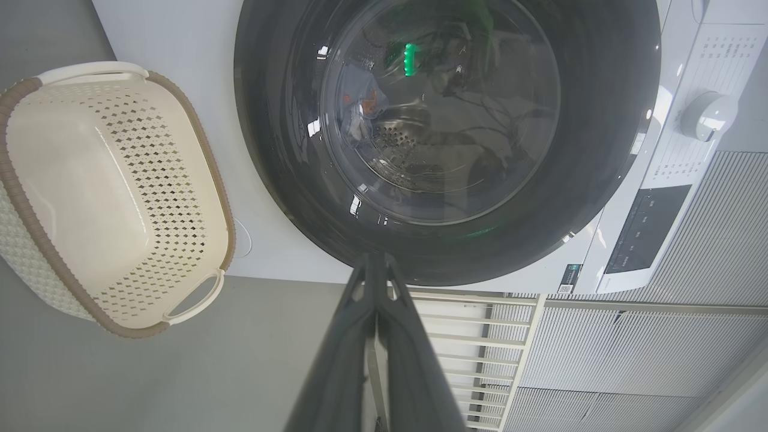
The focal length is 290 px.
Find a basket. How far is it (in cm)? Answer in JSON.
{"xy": [198, 149], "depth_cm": 40.6}
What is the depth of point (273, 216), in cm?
47.4
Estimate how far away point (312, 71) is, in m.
0.34
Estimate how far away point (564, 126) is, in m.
0.32
